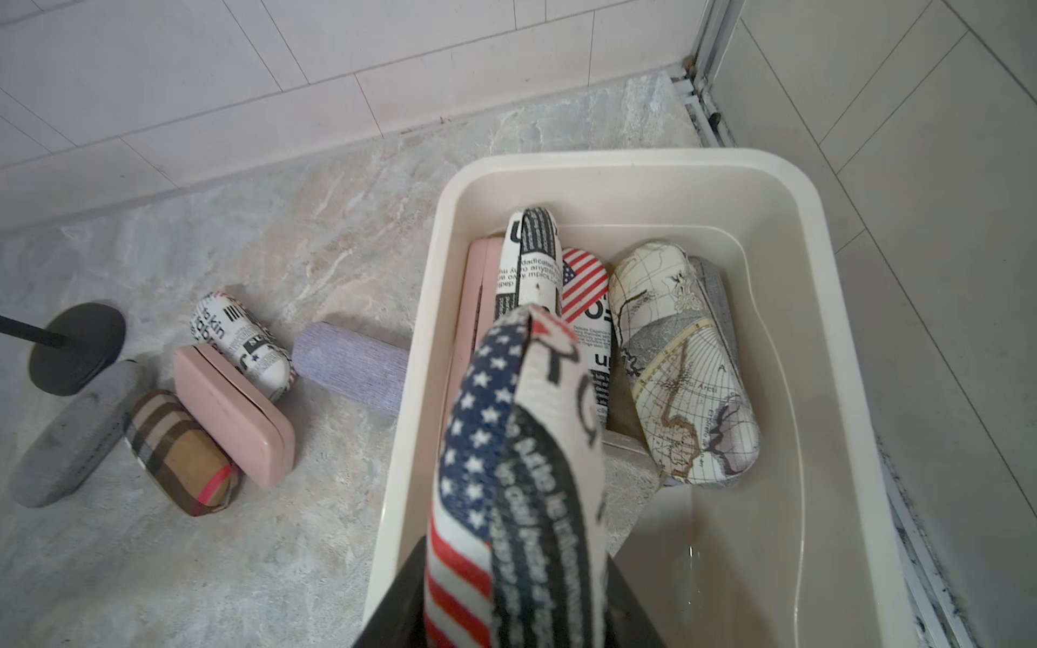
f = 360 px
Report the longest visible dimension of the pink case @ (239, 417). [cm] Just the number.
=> 16.9
